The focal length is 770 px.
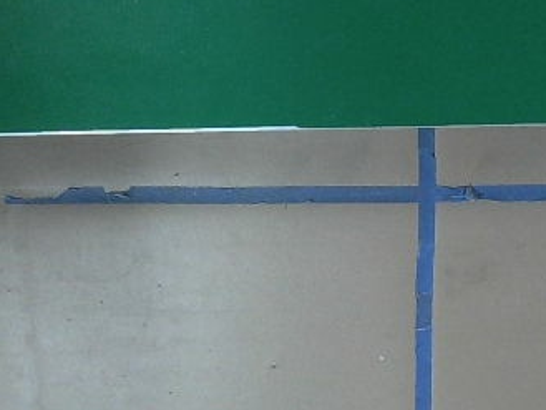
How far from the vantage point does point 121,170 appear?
1.531ft

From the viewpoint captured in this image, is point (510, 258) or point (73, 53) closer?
point (73, 53)

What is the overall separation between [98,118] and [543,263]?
10.34 inches

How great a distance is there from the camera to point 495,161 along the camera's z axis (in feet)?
1.433

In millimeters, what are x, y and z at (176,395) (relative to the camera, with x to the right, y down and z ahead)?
(-60, 120, 495)

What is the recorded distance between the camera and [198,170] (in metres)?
0.461

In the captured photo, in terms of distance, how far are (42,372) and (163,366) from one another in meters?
0.076

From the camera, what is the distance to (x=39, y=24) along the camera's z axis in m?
0.378

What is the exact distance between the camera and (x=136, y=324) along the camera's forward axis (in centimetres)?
48.8

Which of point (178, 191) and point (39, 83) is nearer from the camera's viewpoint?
point (39, 83)

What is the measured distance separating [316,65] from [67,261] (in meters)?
0.211

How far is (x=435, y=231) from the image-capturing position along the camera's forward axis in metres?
0.450

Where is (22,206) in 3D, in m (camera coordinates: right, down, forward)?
(-0.147, 0.001, 0.480)

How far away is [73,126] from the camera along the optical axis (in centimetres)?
38.7

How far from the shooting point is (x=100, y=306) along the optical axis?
0.488 m

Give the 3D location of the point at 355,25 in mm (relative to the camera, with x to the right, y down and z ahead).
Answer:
(39, -84, 359)

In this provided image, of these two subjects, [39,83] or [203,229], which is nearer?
[39,83]

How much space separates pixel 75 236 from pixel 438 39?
250mm

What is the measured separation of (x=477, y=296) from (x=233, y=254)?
149mm

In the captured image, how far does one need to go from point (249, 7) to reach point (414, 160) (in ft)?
0.453

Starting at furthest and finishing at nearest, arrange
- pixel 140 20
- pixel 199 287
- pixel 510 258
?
pixel 199 287, pixel 510 258, pixel 140 20

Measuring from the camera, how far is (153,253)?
1.563 ft

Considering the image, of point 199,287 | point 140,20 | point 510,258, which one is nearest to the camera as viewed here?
point 140,20
